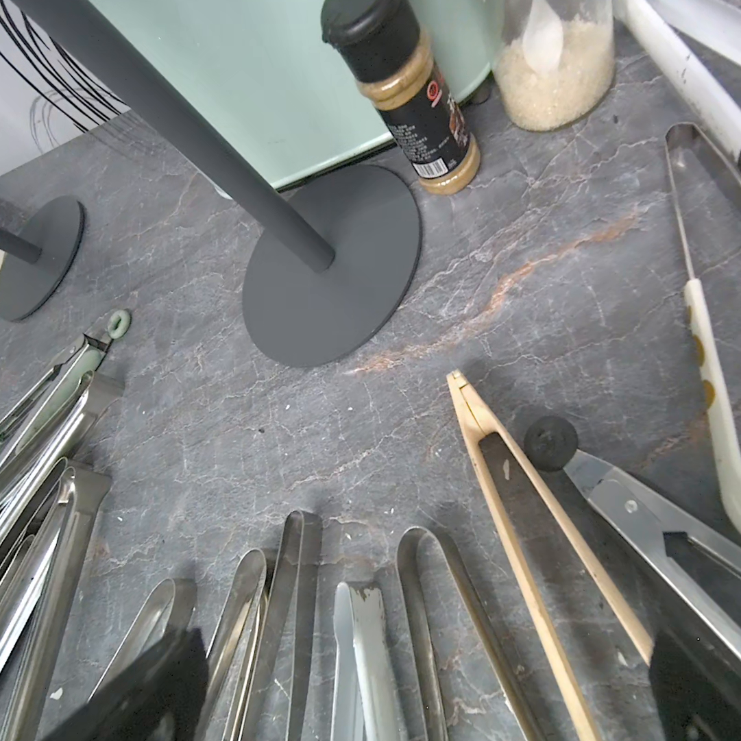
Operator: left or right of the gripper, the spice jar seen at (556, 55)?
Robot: right
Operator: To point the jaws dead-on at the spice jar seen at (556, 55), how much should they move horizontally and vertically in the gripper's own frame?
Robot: 0.062 m right / 0.124 m up
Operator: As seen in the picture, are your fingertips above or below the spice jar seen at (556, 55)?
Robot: below
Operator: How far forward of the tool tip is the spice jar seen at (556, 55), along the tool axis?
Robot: around 0.211 m
